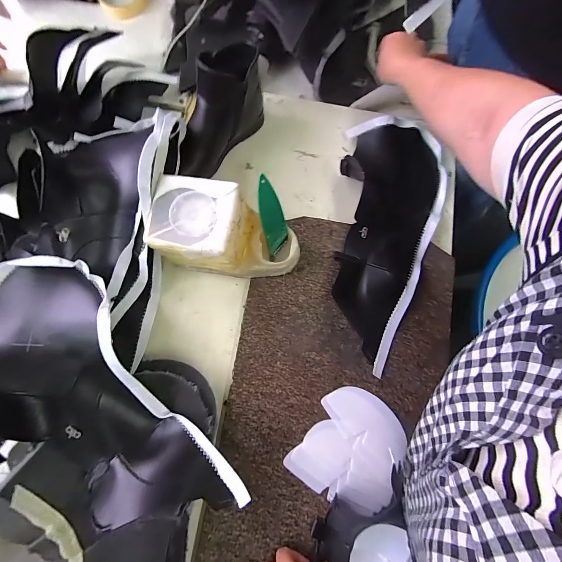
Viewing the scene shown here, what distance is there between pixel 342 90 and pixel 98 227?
542 mm

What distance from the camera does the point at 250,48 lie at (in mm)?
437

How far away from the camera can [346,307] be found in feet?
1.584

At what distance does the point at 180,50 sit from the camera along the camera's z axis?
0.540m

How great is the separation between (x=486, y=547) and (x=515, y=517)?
0.101 ft

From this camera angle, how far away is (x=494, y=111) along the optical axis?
312 mm

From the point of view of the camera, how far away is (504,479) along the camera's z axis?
193mm

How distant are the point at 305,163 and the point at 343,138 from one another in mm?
91

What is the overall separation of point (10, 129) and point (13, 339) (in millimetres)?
355

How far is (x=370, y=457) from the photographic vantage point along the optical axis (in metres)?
0.437

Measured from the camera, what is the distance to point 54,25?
595mm

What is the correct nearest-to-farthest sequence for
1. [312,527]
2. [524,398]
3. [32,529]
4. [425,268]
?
[524,398] < [32,529] < [312,527] < [425,268]

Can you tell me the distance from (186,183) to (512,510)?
441mm

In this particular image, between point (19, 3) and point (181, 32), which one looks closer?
point (181, 32)

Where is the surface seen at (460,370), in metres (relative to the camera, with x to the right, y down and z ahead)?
(0.170, 0.085, 0.273)

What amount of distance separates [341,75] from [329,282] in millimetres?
449

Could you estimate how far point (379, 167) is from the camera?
1.783 ft

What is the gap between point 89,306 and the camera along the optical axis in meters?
0.406

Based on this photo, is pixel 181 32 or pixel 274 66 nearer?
pixel 181 32

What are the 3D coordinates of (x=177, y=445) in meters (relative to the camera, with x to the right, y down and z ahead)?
(-0.135, 0.214, 0.374)

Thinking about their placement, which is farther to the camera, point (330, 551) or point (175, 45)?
point (175, 45)

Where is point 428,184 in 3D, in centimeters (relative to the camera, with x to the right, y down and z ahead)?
(27.8, -18.1, 54.1)

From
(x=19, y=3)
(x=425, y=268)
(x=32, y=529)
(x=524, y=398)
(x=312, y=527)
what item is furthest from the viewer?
(x=19, y=3)
